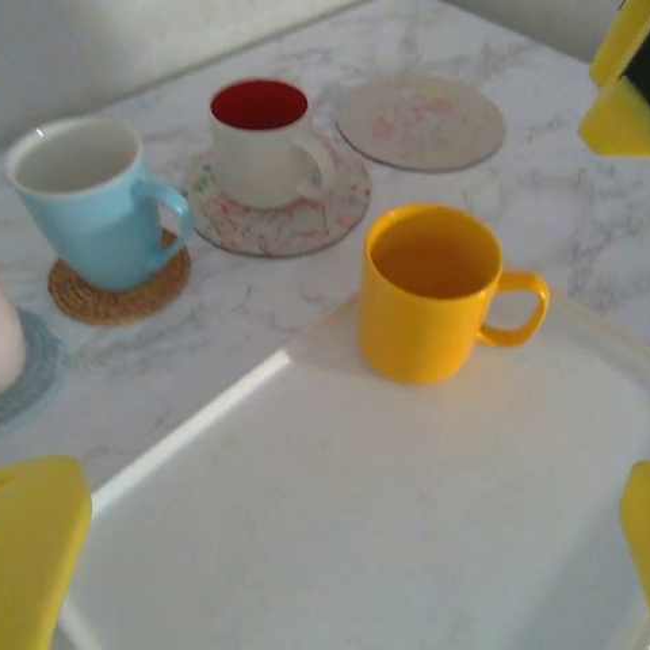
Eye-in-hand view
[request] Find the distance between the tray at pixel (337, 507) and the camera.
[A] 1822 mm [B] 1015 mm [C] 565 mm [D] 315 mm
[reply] D
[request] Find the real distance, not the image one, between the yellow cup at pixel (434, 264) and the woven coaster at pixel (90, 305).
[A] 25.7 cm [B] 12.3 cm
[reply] A
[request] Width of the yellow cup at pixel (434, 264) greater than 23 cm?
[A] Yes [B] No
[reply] B
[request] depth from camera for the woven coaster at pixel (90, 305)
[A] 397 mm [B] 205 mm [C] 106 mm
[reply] A
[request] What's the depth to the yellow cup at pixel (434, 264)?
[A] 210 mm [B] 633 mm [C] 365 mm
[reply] C
